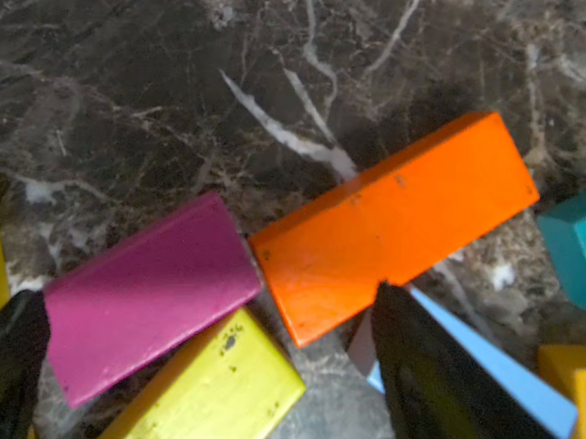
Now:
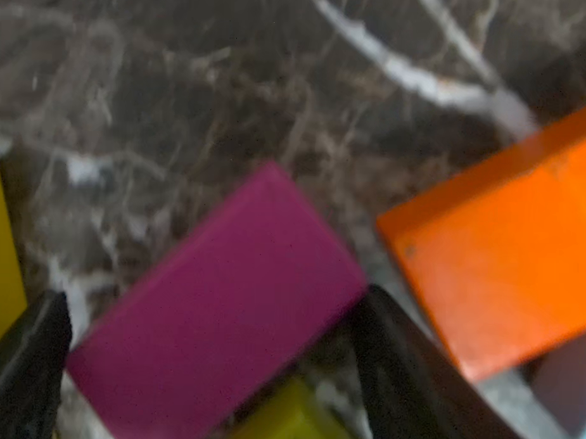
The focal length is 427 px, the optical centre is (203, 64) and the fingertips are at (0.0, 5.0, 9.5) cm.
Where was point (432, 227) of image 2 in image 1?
[281, 239]
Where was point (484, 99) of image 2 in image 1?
[326, 153]
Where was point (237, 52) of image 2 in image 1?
[166, 109]
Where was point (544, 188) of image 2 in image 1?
[348, 213]
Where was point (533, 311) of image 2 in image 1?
[340, 295]
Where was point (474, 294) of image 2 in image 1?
[305, 285]
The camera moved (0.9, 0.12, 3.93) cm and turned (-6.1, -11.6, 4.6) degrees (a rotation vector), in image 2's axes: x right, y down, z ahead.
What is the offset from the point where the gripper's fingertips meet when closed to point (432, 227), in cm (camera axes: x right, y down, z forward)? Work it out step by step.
Match in image 1: (281, 239)
Lens distortion: small, but non-square pixels can throw off triangulation
Depth by eye ~ 8.2 cm
Right of the camera ~ 4.4 cm
Down from the camera ~ 2.9 cm
Offset = (right, down, depth) - fingertips = (4.4, 2.9, 8.2) - (0.0, 5.0, 9.5) = (4.4, -2.1, -1.3) cm
Is that point where the fingertips would close? no
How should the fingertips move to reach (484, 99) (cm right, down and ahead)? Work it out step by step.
Match in image 1: (326, 153)
Lens distortion: small
Corrected for the turn = (326, 153) rotated by (6.1, 11.6, -4.6) degrees = (430, 97)
Parallax in x = 430 - 484 = -54 px
Pixels from centre = 430 - 203 = 227 px
Depth = (focal length * move right - pixels from centre * move ahead) / parallax = (427 * 0.9 - 227 * 3.93) / (-54) = (384.3 - 892.11) / (-54) = -507.81 / (-54) = 9.4 cm
Right of the camera = (x - centre x) * depth / focal length = (484 - 203) * 9.4 / 427 = 6.2 cm
Down from the camera = (y - centre y) * depth / focal length = (99 - 64) * 9.4 / 427 = 0.8 cm
Offset = (right, down, depth) - fingertips = (6.2, 0.8, 9.4) - (0.0, 5.0, 9.5) = (6.2, -4.2, -0.1) cm
Is that point where the fingertips would close? no
